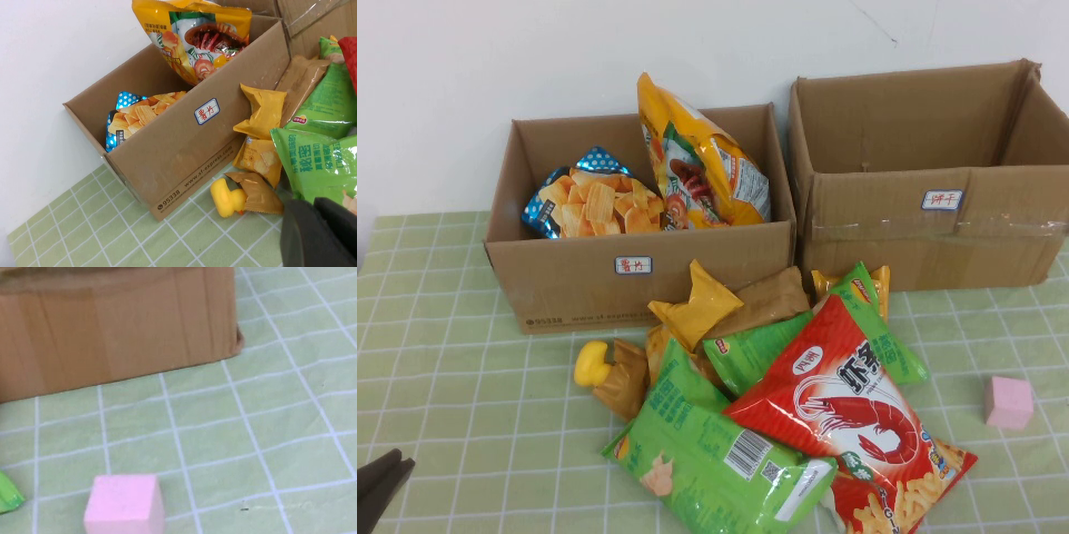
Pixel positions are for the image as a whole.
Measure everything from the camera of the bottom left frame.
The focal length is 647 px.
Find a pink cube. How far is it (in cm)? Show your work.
Location: (124, 517)
Endpoints: (83, 519), (164, 517)
Apparent size = √((164 - 83)² + (519 - 517)²) = 81 px
True size ≈ 4.7 cm
Depth = focal length · true size / apparent size = 647 · 4.7 / 81 = 37.5 cm
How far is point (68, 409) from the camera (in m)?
0.495
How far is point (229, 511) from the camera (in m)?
0.390
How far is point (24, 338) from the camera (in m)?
0.475
